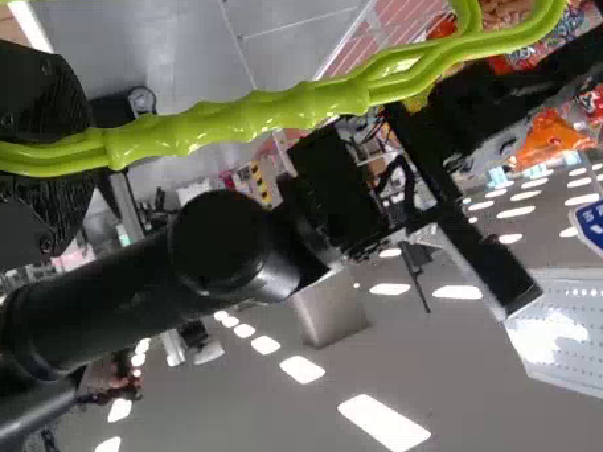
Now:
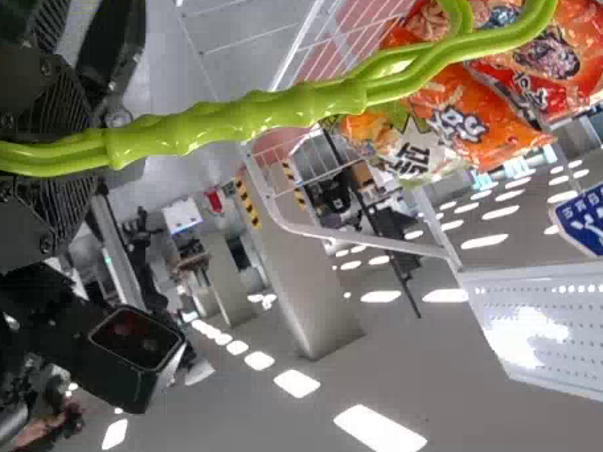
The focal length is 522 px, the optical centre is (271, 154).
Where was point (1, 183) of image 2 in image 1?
on the gripper
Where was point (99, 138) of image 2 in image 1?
moved
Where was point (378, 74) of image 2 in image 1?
moved
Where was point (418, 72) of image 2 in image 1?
moved
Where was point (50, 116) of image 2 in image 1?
on the gripper
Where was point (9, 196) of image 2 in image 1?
on the gripper
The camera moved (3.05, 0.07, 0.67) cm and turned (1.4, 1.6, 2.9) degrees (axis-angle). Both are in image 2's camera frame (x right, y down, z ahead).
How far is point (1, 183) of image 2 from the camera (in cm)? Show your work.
Match in image 1: it moves with the camera, so can't triangulate
Depth ≈ 13.7 cm
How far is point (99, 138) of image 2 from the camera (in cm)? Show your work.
Match in image 1: it moved, so can't triangulate
Depth ≈ 14.8 cm
